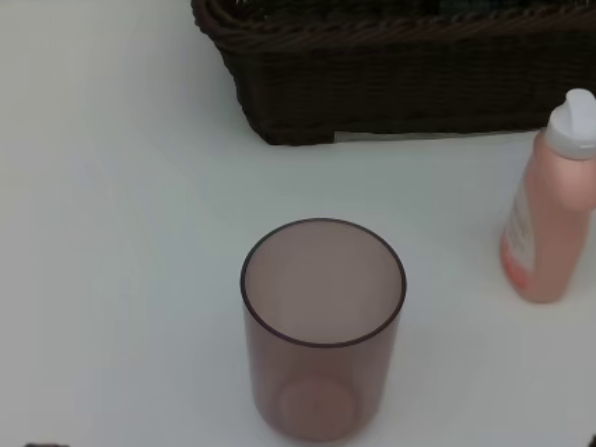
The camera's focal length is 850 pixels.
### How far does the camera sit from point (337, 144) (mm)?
~555 mm

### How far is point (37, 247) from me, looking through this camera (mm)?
~490 mm

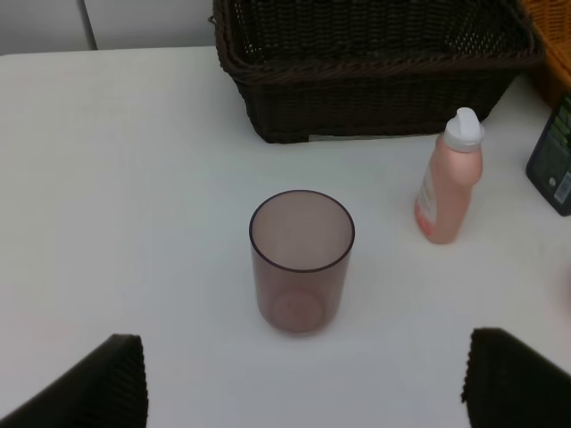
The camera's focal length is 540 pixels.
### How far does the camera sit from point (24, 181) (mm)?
~509 mm

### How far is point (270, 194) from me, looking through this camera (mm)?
~506 mm

